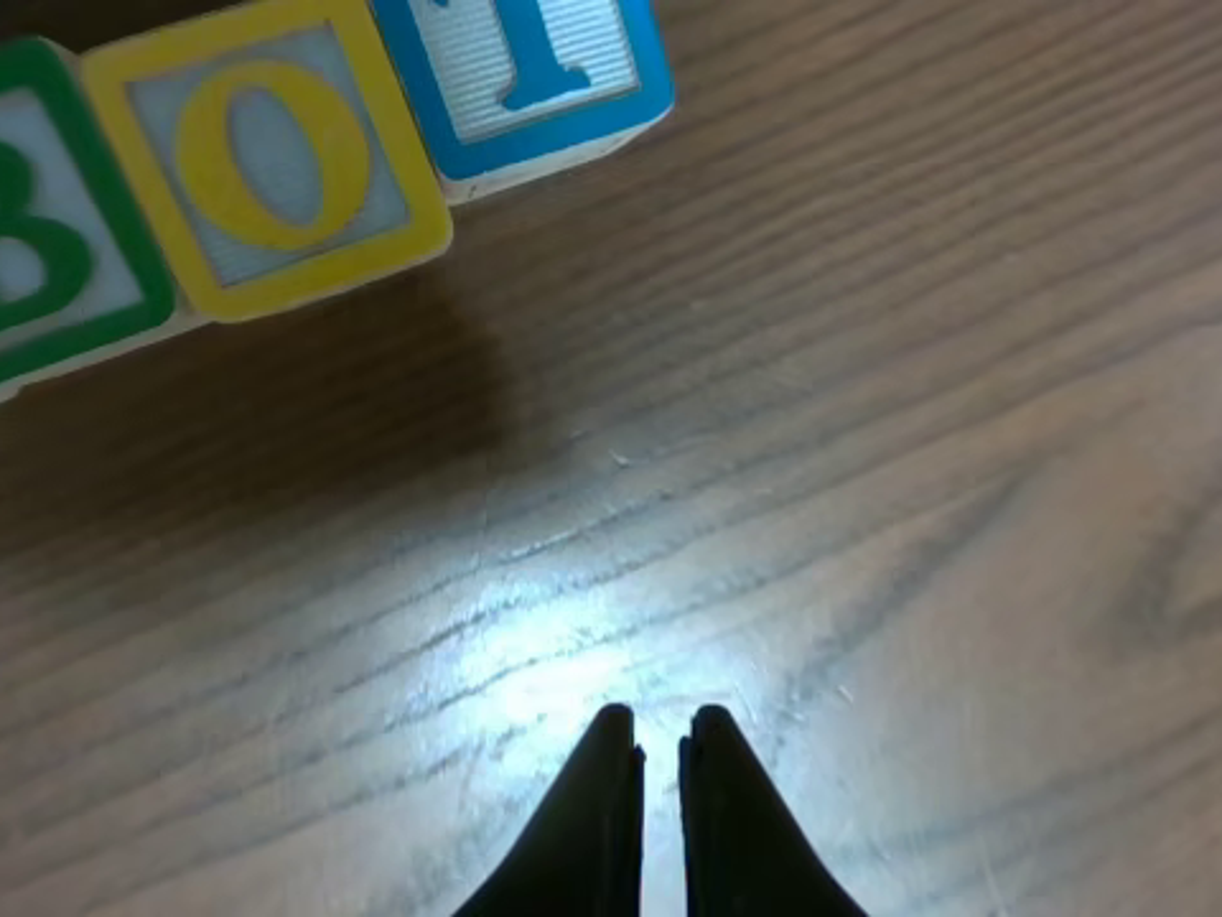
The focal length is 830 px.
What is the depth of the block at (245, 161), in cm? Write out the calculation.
Physical size ≈ 2.9 cm
Edge pixels: (140, 201), (402, 102)
Apparent size = √((402 - 140)² + (201 - 102)²) = 280 px
Depth = focal length × physical size / apparent size = 830 × 2.9 / 280 = 8.6 cm
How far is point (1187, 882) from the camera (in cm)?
19.4
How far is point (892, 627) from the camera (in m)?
0.158
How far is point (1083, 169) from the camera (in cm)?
14.9
